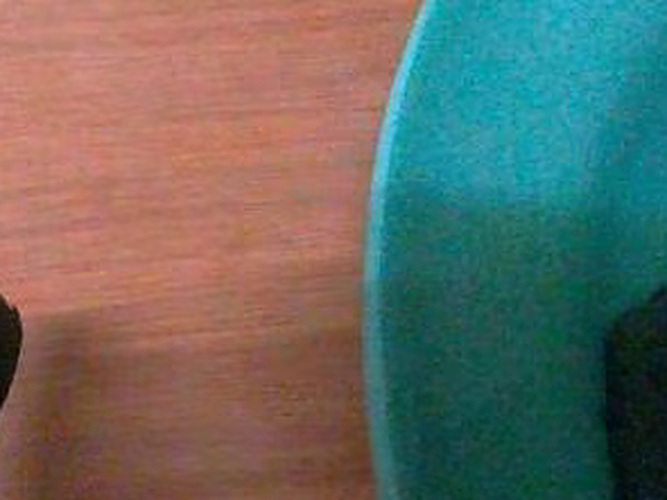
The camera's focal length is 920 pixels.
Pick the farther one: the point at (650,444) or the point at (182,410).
the point at (182,410)

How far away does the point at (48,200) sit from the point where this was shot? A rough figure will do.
5 in

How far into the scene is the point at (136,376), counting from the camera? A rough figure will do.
5 in

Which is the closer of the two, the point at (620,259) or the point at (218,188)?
the point at (620,259)

